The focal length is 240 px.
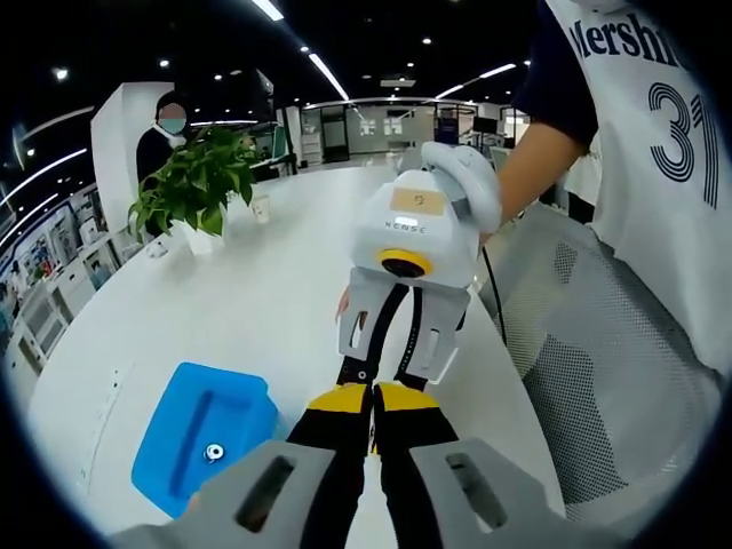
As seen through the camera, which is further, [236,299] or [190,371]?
[236,299]

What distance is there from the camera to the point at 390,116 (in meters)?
5.200

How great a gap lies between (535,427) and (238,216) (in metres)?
1.005

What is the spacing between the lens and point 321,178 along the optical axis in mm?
1276

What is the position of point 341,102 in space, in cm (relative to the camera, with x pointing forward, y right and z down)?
(499.2, -73.1, -444.6)

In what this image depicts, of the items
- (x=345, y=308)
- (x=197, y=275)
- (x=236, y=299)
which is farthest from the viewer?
(x=197, y=275)

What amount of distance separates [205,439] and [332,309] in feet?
0.818

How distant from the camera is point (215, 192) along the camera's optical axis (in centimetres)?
45.3

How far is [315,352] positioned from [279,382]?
2.29 inches

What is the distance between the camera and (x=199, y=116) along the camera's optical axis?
133.29 inches

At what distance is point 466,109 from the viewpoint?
479.3 cm

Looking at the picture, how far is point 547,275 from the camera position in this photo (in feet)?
0.828

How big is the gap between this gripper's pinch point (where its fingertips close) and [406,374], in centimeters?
3.7

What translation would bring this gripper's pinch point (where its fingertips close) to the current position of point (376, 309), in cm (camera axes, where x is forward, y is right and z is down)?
(4.9, 0.1, -3.6)

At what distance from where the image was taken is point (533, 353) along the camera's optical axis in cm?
24.7

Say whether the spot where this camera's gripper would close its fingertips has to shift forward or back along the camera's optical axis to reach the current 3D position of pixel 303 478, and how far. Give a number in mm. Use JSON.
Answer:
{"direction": "back", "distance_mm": 74}

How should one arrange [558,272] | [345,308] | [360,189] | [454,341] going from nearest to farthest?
[454,341] < [345,308] < [558,272] < [360,189]

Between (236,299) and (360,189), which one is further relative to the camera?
(360,189)

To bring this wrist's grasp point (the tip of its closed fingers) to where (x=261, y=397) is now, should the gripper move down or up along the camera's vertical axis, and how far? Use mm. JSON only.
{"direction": "down", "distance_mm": 49}

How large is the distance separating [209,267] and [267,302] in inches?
10.19

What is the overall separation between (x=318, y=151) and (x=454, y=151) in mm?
6476

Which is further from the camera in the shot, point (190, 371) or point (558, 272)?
point (558, 272)

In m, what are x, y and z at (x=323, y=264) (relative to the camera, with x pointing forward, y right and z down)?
(0.454, -0.089, -0.021)

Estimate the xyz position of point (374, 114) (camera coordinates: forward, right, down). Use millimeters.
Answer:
(5199, 119, -4126)

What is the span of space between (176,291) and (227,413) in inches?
14.40

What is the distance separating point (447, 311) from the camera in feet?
0.498

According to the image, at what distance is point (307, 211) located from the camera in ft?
2.500
